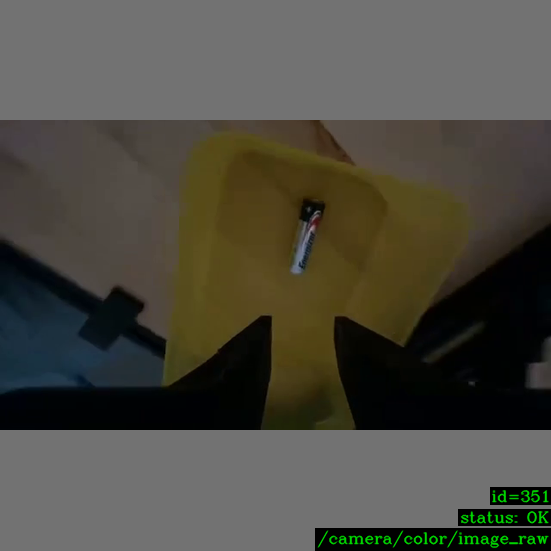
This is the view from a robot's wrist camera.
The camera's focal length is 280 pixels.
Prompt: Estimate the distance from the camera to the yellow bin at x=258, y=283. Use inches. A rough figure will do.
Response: 8 inches

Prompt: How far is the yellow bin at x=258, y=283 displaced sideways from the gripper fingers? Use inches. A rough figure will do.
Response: 1 inch left

